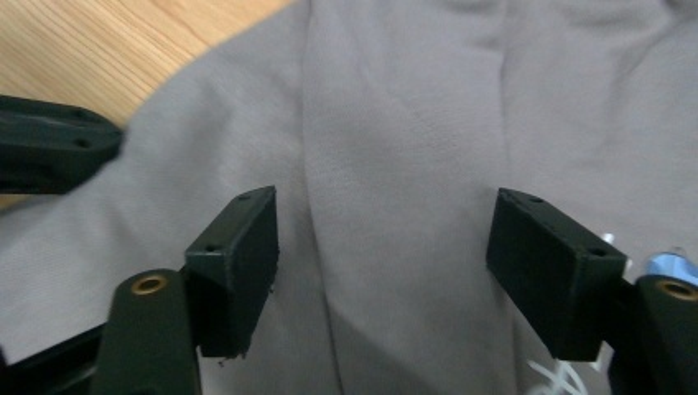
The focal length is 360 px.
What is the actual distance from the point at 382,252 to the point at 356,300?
14 millimetres

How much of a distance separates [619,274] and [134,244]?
111 mm

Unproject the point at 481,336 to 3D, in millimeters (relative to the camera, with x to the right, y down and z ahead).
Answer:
(33, 34, 87)

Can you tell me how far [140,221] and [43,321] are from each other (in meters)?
0.032

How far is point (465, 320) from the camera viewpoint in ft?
0.290

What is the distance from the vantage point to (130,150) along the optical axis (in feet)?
0.402

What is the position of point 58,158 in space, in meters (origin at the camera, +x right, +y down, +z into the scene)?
(-0.087, -0.012, 0.107)

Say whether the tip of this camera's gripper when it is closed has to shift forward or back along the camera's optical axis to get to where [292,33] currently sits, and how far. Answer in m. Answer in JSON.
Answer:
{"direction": "forward", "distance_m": 0.026}

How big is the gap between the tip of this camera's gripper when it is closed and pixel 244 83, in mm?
64

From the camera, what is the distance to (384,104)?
0.368 feet

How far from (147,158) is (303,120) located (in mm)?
57

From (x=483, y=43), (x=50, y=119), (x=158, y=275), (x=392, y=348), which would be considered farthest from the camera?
(x=483, y=43)

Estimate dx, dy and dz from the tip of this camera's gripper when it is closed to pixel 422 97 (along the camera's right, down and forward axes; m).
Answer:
(0.015, -0.038, 0.002)

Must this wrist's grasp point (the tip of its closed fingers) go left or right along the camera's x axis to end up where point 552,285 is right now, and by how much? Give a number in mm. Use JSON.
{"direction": "right", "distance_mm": 32}

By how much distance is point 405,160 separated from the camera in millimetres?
102

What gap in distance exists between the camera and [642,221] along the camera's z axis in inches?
4.03

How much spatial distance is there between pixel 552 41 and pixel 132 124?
0.514ft

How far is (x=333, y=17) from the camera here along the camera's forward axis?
13.2cm

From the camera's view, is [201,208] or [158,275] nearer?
[158,275]

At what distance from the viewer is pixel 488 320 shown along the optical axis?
89 mm

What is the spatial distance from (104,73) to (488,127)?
0.148m

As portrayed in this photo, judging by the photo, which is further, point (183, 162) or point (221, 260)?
point (183, 162)

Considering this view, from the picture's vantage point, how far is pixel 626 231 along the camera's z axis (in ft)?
0.331

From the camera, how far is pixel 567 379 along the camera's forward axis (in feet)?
0.279

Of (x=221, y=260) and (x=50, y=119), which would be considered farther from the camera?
(x=50, y=119)

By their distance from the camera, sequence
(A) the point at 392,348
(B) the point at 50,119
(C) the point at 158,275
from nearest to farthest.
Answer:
(C) the point at 158,275
(A) the point at 392,348
(B) the point at 50,119

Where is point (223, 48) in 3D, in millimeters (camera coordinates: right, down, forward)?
(-48, -57, 137)
